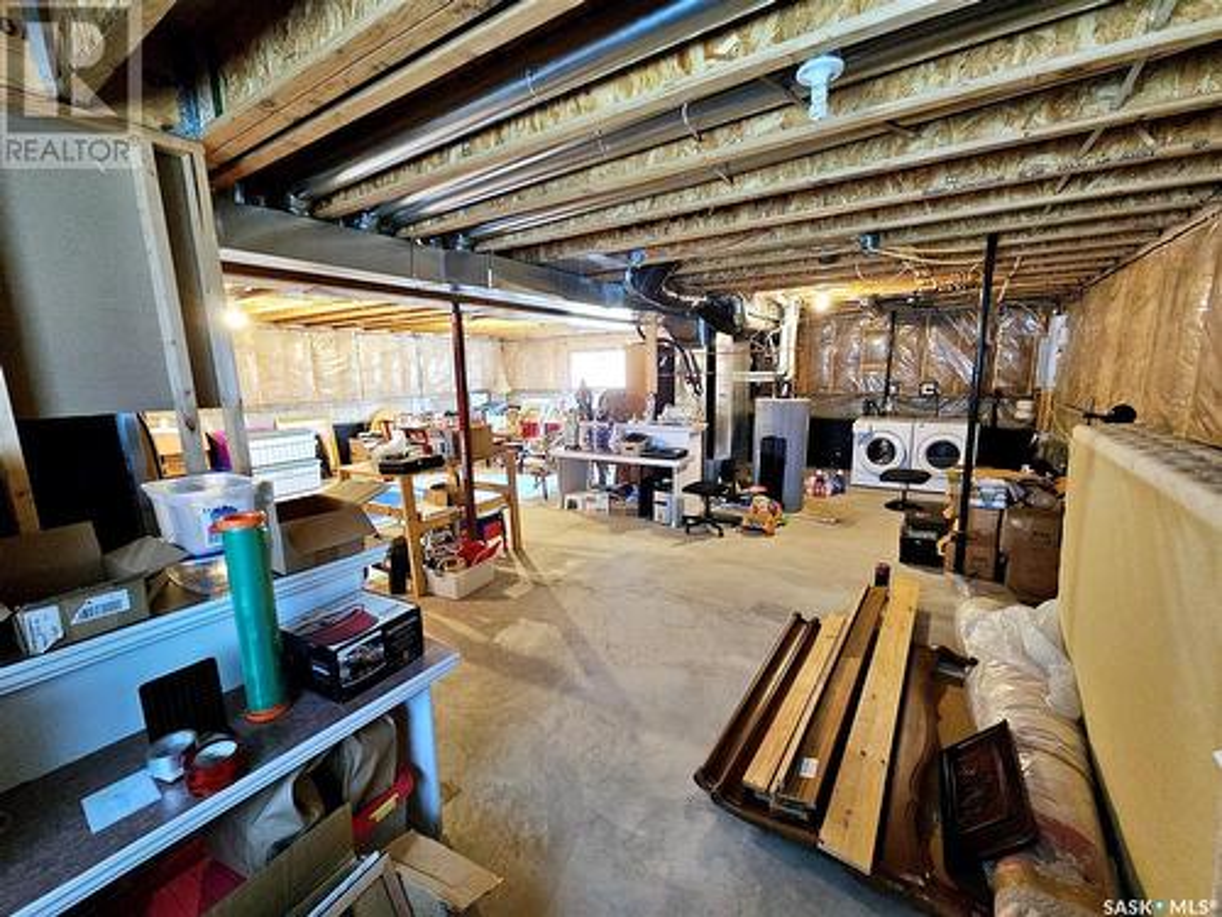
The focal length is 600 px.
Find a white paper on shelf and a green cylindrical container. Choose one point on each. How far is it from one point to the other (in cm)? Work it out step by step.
White paper on shelf: at (120, 800), depth ≈ 117.6 cm
Green cylindrical container: at (255, 615), depth ≈ 132.7 cm
Gap across the image ≈ 37.1 cm
Depth gap = 132.7 - 117.6 = 15.1 cm
Distance = √(gap across the image² + depth gap²) = √(37.1² + 15.1²) = 40.1 cm
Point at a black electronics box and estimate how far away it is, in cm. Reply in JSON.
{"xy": [353, 644], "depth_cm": 144.3}
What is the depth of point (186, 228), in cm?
165.0
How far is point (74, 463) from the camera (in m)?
1.63
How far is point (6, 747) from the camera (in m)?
1.19
